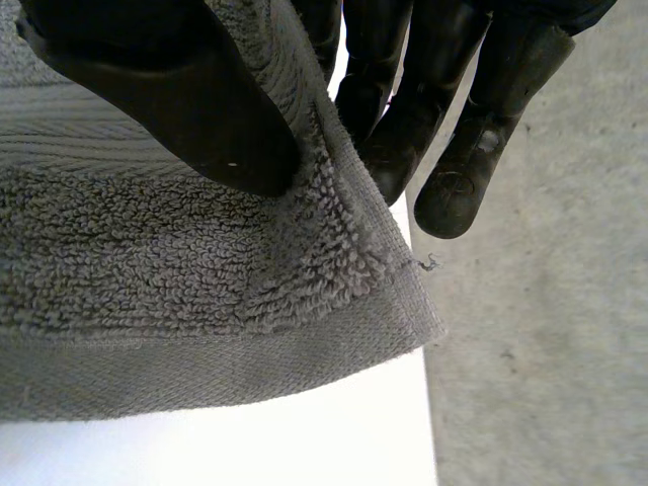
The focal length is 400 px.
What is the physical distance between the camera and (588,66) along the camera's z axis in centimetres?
46.3

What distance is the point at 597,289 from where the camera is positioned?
443 millimetres

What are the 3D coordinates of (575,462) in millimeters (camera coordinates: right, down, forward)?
(286, 250, 443)

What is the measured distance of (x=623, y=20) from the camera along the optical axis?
1.469 ft

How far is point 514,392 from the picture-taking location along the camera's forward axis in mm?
480

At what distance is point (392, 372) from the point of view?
0.476 metres

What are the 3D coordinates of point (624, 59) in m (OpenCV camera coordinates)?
(0.342, -0.203, 0.445)

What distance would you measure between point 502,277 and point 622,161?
182mm

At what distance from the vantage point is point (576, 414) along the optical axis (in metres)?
0.445

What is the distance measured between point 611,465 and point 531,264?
0.227 metres

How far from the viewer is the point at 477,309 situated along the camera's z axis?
1.676 feet

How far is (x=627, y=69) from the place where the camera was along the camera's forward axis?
44.2 cm

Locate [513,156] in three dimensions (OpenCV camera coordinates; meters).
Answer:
(0.244, -0.105, 0.500)

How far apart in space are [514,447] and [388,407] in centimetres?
16.9

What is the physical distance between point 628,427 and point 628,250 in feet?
0.618

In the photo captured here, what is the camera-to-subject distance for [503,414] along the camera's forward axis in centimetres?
48.6

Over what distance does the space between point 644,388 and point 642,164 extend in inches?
9.38

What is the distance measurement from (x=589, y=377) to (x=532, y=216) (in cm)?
19.2
